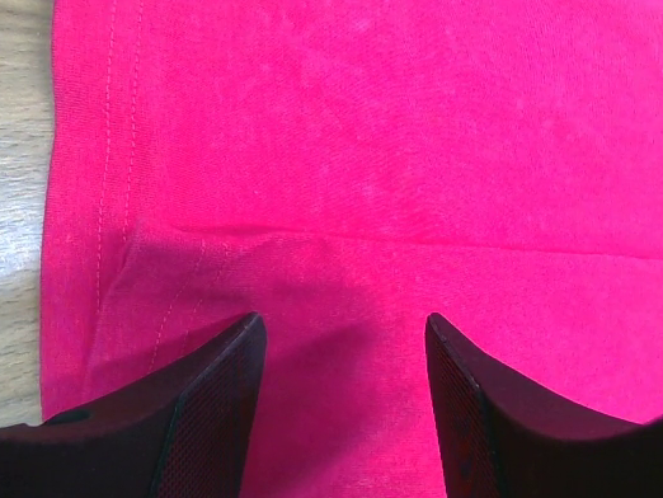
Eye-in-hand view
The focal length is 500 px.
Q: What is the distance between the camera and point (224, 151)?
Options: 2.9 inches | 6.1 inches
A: 6.1 inches
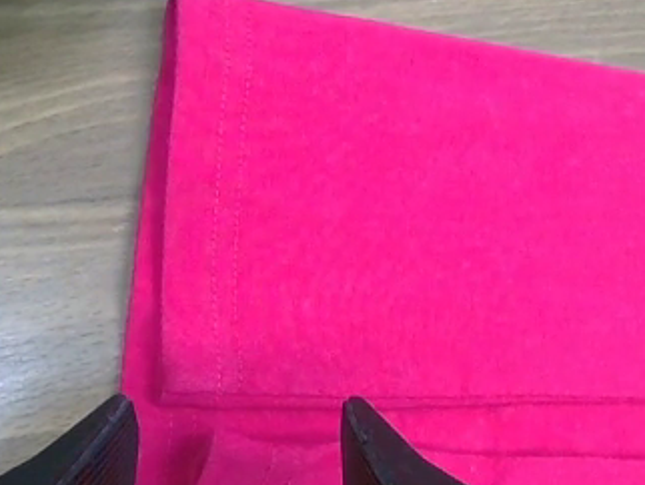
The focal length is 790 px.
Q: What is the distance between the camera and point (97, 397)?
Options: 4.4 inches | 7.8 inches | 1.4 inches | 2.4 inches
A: 7.8 inches
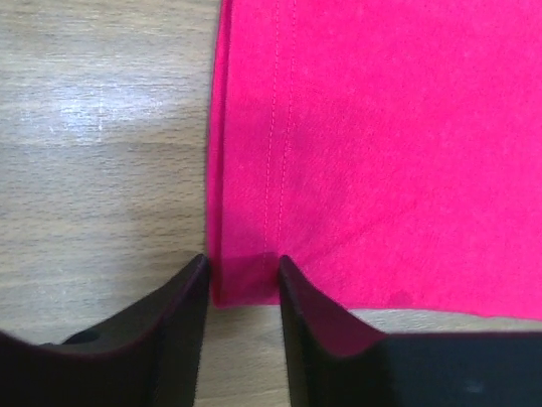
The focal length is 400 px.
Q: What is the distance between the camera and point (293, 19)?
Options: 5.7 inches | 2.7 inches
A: 5.7 inches
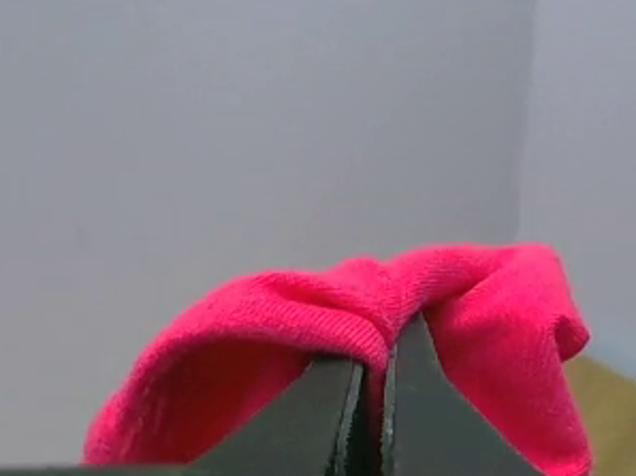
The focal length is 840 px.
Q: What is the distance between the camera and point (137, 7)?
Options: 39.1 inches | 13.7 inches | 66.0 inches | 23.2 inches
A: 23.2 inches
